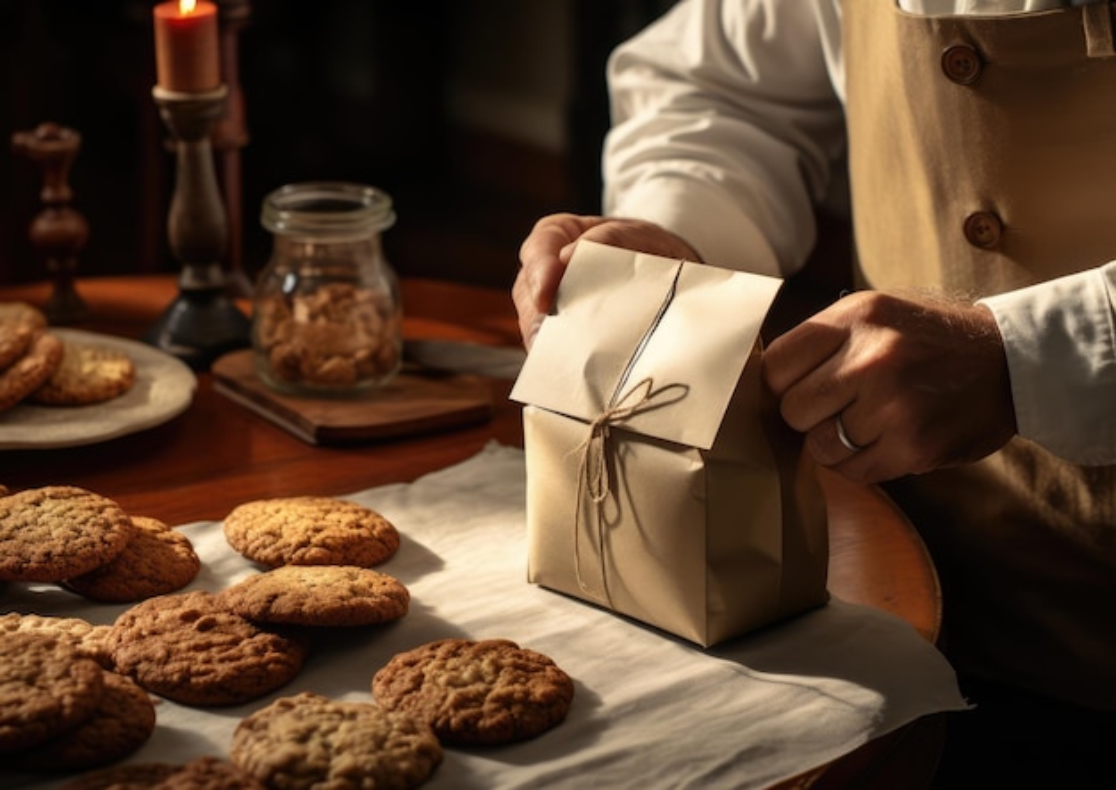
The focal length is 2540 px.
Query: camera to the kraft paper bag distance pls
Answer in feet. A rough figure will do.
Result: Around 4ft
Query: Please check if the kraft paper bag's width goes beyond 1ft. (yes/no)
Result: No
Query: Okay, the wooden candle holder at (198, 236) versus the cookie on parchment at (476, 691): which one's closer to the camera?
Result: The cookie on parchment
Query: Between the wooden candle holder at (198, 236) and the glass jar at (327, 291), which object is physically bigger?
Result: The wooden candle holder
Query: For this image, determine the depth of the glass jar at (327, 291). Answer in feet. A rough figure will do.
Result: Around 5ft
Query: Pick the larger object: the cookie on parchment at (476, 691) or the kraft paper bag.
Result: The kraft paper bag
